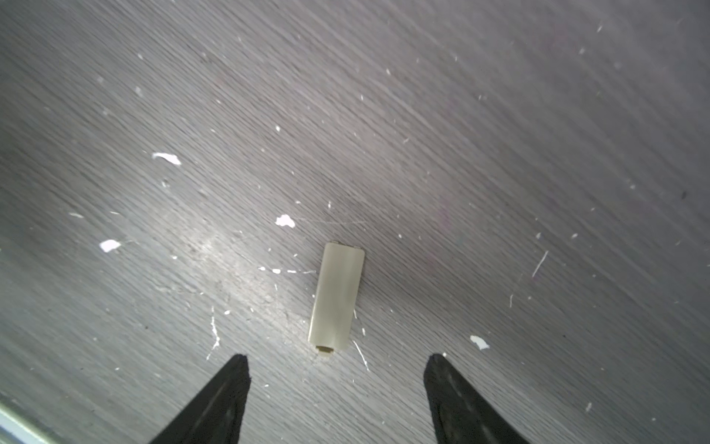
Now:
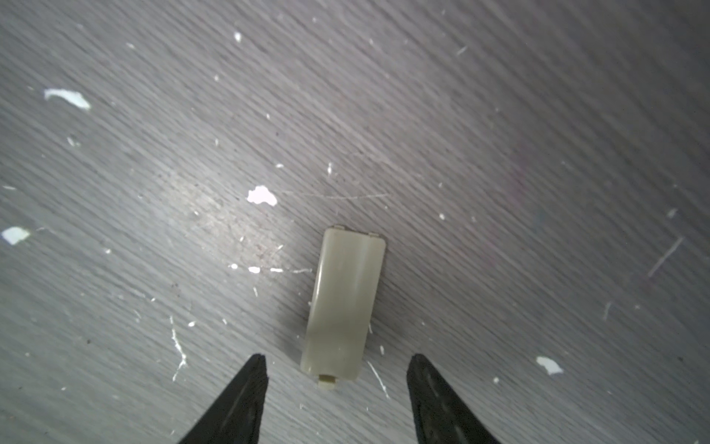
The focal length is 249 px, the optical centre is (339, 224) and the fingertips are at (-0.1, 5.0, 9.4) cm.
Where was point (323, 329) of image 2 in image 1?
[322, 314]
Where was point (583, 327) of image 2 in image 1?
[497, 313]
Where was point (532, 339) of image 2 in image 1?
[465, 322]
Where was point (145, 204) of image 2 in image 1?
[207, 225]
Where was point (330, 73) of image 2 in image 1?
[331, 150]
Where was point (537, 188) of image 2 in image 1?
[456, 219]
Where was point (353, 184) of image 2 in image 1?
[344, 214]
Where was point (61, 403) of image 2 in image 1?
[113, 381]
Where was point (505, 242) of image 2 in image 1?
[440, 253]
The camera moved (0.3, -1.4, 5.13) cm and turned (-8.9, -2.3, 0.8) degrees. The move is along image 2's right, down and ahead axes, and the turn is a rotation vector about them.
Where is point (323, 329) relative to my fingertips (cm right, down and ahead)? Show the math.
Same point in image 1: (322, 314)
Lens distortion: small
Without the rotation = (322, 314) rotated by (8.9, 2.3, -0.8) degrees = (333, 272)
Shift in y = 272 - 329 = -57 px
Pixels from centre = 272 - 224 = 48 px
Depth = (focal length * move down - pixels from centre * move ahead) / shift = (249 * (-1.4) - 48 * 5.13) / (-57) = (-348.6 - 246.24) / (-57) = -594.84 / (-57) = 10.4 cm
Right of the camera: about -0.7 cm
Down from the camera: about 4.1 cm
From the fingertips = (right, down, depth) - fingertips = (-0.7, 4.1, 10.4) - (-0.1, 5.0, 9.4) = (-0.6, -0.9, 1.0) cm
Between the fingers? maybe
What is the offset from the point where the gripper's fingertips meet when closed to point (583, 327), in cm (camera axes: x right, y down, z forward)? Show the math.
Same point in image 1: (497, 313)
Lens distortion: small
Without the rotation = (497, 313) rotated by (8.9, 2.3, -0.8) degrees = (505, 271)
Shift in x = 505 - 583 = -78 px
Pixels from centre = 505 - 339 = 166 px
Depth = (focal length * move right - pixels from centre * move ahead) / shift = (249 * 0.3 - 166 * 5.13) / (-78) = (74.7 - 851.58) / (-78) = -776.88 / (-78) = 10.0 cm
Right of the camera: about 9.8 cm
Down from the camera: about 3.9 cm
From the fingertips = (right, down, depth) - fingertips = (9.8, 3.9, 10.0) - (-0.1, 5.0, 9.4) = (9.9, -1.1, 0.6) cm
Between the fingers? no
